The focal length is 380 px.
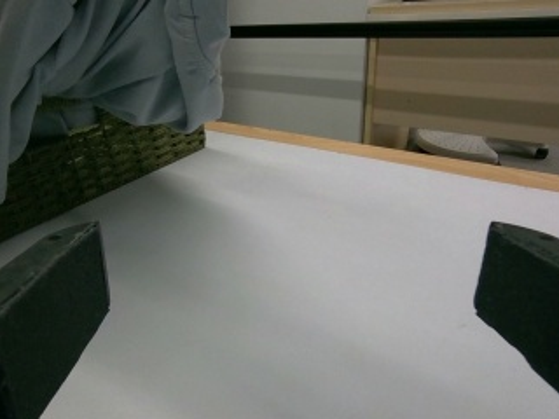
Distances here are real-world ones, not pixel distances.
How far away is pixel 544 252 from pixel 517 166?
1977mm

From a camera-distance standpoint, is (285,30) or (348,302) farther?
(285,30)

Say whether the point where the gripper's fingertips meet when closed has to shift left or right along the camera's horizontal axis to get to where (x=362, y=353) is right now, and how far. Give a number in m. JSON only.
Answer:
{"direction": "right", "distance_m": 0.044}

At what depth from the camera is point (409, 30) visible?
1031 mm

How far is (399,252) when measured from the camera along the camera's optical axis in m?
0.297

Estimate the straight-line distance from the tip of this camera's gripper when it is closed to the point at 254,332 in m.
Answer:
0.136

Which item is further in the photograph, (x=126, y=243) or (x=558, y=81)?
(x=558, y=81)

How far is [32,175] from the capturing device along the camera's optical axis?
33.9cm

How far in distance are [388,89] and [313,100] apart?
12.29 inches

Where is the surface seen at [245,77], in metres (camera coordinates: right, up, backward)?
(-0.160, 0.613, -1.757)

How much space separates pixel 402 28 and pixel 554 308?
1.126m

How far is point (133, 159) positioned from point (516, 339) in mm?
417

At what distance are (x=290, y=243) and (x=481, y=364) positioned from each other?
15.4 cm

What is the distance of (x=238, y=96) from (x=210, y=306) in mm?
1700

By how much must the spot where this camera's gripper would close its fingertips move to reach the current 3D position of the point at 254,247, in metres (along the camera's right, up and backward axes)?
(-0.023, -0.024, -0.197)

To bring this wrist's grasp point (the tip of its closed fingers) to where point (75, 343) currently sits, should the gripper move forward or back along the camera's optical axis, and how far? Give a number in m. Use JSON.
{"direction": "back", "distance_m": 0.039}

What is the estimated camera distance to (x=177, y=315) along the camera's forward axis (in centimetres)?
24.5

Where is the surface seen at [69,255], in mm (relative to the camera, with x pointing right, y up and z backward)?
(-42, -9, -73)

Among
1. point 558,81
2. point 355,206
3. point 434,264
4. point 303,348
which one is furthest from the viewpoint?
point 558,81

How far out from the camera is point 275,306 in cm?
24.9

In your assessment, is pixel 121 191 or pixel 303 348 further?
pixel 121 191

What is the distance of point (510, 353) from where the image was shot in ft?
0.698

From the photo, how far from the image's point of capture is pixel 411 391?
19.4 cm

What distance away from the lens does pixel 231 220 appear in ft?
1.143

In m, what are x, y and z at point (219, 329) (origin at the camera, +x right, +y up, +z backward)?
(-0.038, -0.074, -0.233)

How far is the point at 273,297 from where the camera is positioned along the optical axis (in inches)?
10.11

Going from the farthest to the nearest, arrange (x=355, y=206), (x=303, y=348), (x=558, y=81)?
(x=558, y=81) > (x=355, y=206) > (x=303, y=348)
